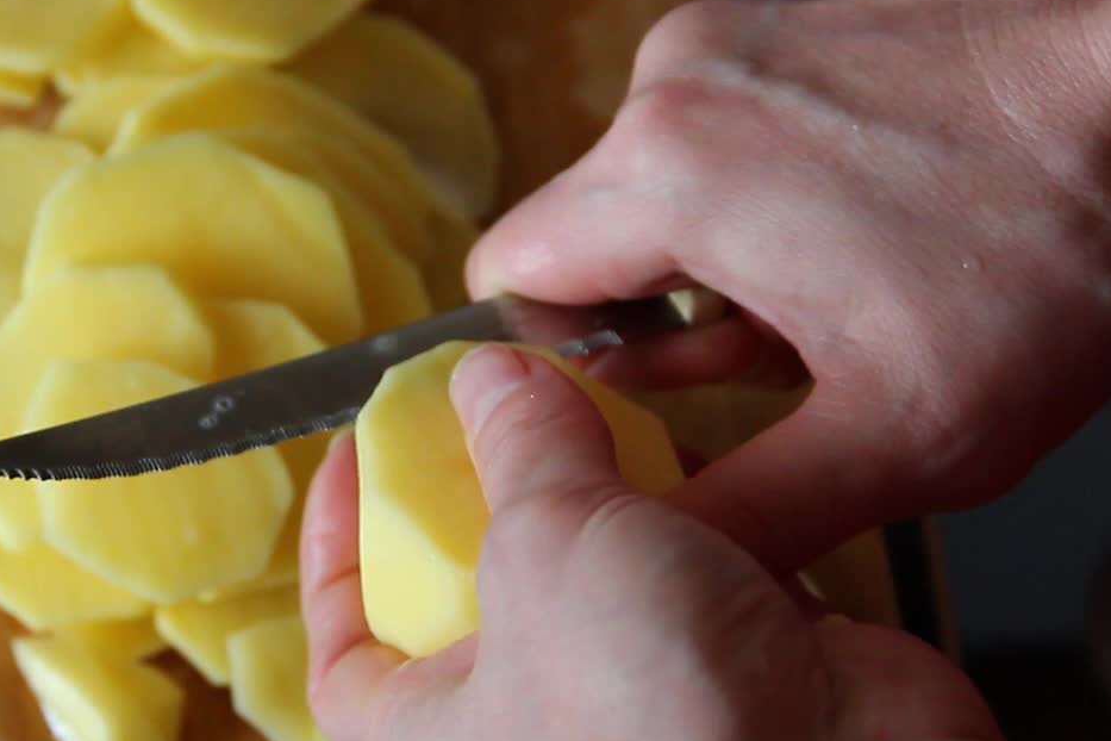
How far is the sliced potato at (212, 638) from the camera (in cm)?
48.0
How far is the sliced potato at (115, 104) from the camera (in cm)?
51.3
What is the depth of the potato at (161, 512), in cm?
46.6
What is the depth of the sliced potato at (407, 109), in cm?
52.5
